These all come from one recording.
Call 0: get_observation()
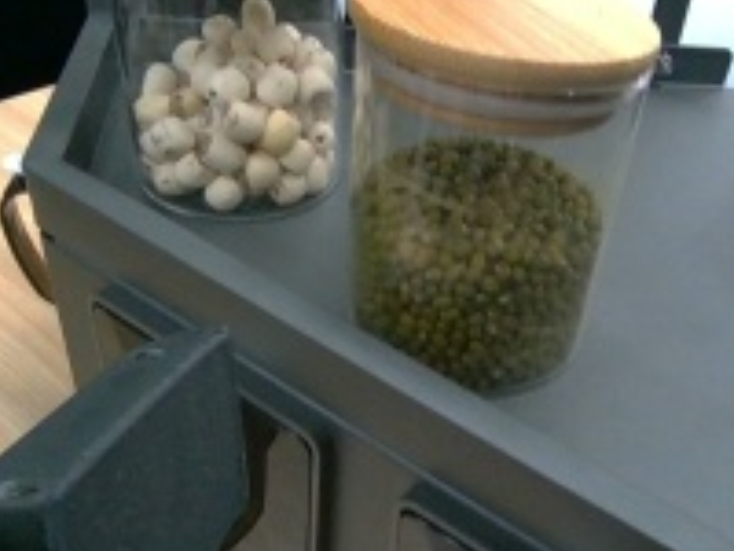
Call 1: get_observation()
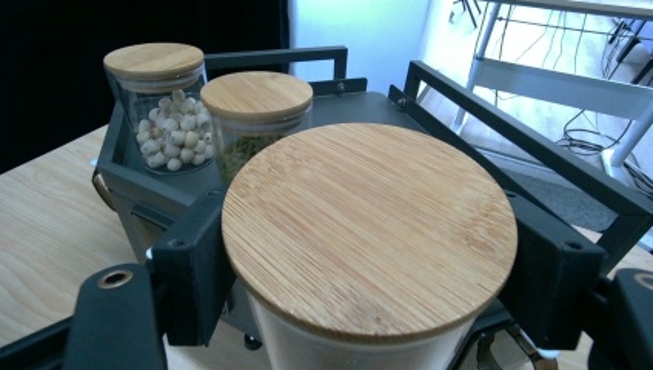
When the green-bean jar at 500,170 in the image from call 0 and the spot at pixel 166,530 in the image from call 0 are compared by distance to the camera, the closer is the spot at pixel 166,530 in the image from call 0.
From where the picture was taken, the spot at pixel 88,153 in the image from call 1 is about 20 inches away.
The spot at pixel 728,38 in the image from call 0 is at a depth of 61 inches.
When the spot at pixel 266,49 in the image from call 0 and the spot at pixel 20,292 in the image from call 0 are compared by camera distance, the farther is the spot at pixel 20,292 in the image from call 0.
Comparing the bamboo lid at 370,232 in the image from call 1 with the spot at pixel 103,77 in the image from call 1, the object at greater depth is the spot at pixel 103,77 in the image from call 1.
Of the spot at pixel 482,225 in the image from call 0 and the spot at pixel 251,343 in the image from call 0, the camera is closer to the spot at pixel 482,225 in the image from call 0.
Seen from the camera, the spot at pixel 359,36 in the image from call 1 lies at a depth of 65 inches.
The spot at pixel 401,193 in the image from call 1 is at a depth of 3 inches.
